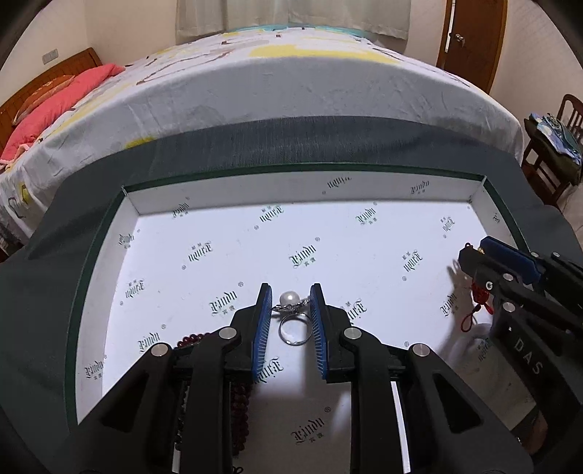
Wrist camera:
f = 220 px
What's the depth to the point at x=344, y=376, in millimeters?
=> About 62 millimeters
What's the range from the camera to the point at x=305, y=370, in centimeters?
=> About 10.4 centimeters
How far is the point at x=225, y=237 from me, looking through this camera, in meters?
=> About 0.154 meters
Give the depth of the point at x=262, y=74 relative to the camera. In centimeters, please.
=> About 25.3 centimeters
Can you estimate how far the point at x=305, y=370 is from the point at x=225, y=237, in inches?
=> About 4.0 inches
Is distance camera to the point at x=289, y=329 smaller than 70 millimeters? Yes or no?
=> No
